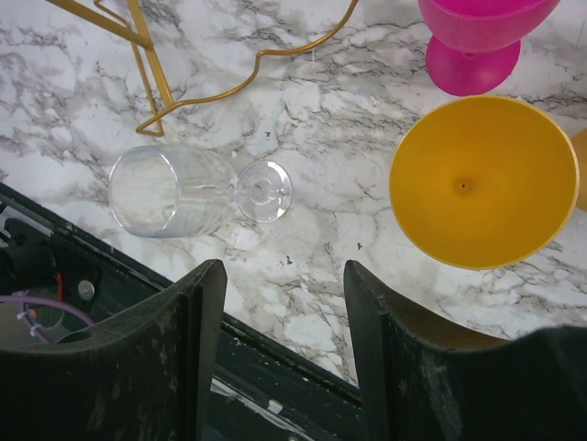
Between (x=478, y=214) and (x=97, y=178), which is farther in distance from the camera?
(x=97, y=178)

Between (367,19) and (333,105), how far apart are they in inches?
3.34

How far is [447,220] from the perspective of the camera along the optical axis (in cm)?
21.1

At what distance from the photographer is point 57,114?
0.499 metres

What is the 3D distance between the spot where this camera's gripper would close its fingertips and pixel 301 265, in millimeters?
239

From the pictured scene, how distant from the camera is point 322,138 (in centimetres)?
36.7

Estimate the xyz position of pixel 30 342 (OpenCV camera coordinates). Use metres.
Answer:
(-0.413, 0.185, 0.551)

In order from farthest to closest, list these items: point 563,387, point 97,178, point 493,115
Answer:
point 97,178
point 493,115
point 563,387

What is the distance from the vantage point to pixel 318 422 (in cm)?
39.4

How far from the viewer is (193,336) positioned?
0.102m

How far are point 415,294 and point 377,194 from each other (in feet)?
0.341

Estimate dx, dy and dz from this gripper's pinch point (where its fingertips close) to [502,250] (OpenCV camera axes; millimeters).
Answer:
(111, -6, 32)

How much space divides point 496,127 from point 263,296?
0.958 feet

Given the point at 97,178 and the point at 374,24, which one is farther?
the point at 97,178

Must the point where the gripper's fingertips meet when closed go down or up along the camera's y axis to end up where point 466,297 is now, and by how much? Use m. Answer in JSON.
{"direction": "down", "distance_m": 0.049}

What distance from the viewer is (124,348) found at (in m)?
0.064

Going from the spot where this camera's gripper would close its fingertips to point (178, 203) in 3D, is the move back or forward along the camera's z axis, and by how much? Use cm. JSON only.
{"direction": "forward", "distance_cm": 7.1}

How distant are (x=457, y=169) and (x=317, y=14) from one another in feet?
0.774

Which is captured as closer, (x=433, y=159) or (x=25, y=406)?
(x=25, y=406)

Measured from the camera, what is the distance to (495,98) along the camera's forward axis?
166mm

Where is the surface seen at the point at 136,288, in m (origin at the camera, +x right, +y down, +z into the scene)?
(-0.212, 0.087, 0.473)

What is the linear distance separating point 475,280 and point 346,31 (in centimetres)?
26.8

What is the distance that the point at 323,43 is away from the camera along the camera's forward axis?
35.9 cm

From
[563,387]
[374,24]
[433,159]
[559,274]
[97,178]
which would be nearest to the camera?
[563,387]

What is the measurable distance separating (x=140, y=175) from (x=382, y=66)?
0.803 ft

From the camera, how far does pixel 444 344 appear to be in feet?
0.208

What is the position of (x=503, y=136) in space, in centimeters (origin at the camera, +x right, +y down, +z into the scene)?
(11.3, -4.7, 19.4)
